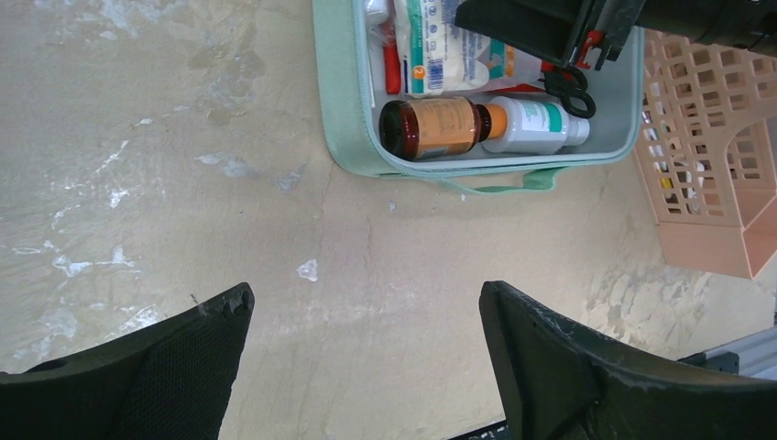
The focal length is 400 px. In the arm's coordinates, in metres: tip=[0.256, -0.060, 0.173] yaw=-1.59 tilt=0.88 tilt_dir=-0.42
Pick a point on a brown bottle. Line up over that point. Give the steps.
Brown bottle: at (435, 127)
Where the gripper would land: (291, 248)
Gap right in the picture ≈ 0.091 m
Gap up in the picture ≈ 0.087 m
Picture right, in the arm's axes = (cos(yaw), sin(yaw)) = (cos(-1.59), sin(-1.59)) = (-0.019, -1.000)
Picture up, in the arm's axes = (-sin(yaw), cos(yaw)) = (1.000, -0.019)
Move = gap right × picture right + gap up × picture up = 0.091 × (-0.019, -1.000) + 0.087 × (1.000, -0.019) = (0.085, -0.093) m
New position = tip + move = (0.256, -0.060) + (0.085, -0.093) = (0.341, -0.153) m
Distance to move = √(0.085² + (-0.093)²) = 0.126 m
Lined up before the move (within 0.02 m)? 0.126 ≥ 0.02, so no
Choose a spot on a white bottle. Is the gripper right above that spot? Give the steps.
White bottle: at (543, 128)
Where the gripper would land: (291, 248)
Gap right in the picture ≈ 0.195 m
Gap up in the picture ≈ 0.096 m
Picture right, in the arm's axes = (cos(yaw), sin(yaw)) = (cos(-1.59), sin(-1.59)) = (-0.019, -1.000)
Picture up, in the arm's axes = (-sin(yaw), cos(yaw)) = (1.000, -0.019)
Move = gap right × picture right + gap up × picture up = 0.195 × (-0.019, -1.000) + 0.096 × (1.000, -0.019) = (0.092, -0.197) m
New position = tip + move = (0.256, -0.060) + (0.092, -0.197) = (0.348, -0.257) m
Distance to move = √(0.092² + (-0.197)²) = 0.217 m
Lined up (within 0.02 m)? 0.217 ≥ 0.02, so no
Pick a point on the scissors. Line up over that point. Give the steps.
Scissors: at (564, 80)
Where the gripper would land: (291, 248)
Gap right in the picture ≈ 0.232 m
Gap up in the picture ≈ 0.144 m
Picture right, in the arm's axes = (cos(yaw), sin(yaw)) = (cos(-1.59), sin(-1.59)) = (-0.019, -1.000)
Picture up, in the arm's axes = (-sin(yaw), cos(yaw)) = (1.000, -0.019)
Move = gap right × picture right + gap up × picture up = 0.232 × (-0.019, -1.000) + 0.144 × (1.000, -0.019) = (0.140, -0.235) m
New position = tip + move = (0.256, -0.060) + (0.140, -0.235) = (0.396, -0.295) m
Distance to move = √(0.140² + (-0.235)²) = 0.274 m
Lined up before the move (within 0.02 m)? 0.274 ≥ 0.02, so no
